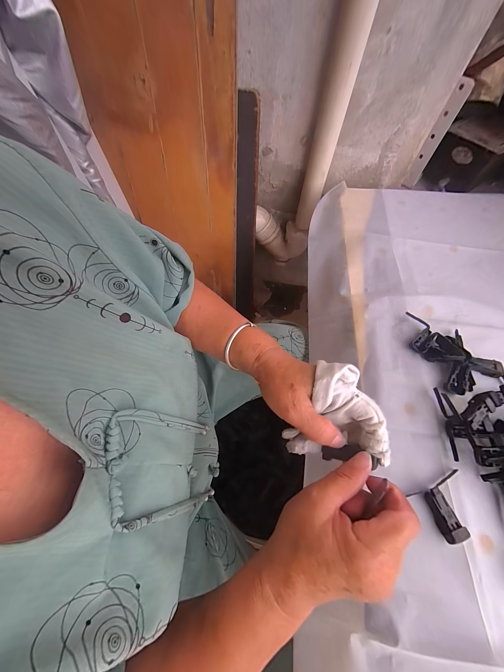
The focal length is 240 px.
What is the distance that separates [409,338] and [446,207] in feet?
1.13

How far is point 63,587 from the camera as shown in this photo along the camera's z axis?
5.73 inches

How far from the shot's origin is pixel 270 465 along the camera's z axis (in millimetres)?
448

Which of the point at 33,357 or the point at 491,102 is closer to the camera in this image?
the point at 33,357

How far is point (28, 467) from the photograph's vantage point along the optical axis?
0.15 metres

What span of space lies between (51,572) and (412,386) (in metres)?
0.39

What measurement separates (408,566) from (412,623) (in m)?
0.04

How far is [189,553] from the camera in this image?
32.6 centimetres

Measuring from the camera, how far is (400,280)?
16.34 inches

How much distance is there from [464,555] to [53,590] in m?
0.35

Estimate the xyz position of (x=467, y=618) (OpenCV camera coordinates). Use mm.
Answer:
(194, 255, 220)

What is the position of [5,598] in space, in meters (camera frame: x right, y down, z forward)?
(-0.125, 0.133, 0.124)

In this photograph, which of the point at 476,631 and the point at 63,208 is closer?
the point at 63,208

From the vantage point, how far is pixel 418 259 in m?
0.44

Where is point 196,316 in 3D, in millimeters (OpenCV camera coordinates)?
(-66, -24, 294)

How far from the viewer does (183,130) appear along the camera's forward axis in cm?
47.7

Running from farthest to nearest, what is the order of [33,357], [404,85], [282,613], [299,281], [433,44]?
[299,281], [404,85], [433,44], [282,613], [33,357]

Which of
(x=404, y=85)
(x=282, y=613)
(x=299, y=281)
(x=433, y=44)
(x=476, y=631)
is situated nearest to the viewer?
(x=282, y=613)

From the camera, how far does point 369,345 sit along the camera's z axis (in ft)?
1.16

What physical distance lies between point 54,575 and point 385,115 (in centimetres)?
75.5

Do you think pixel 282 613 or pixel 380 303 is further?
pixel 380 303

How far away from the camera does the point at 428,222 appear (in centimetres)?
48.3

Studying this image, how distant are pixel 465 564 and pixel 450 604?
0.125 feet
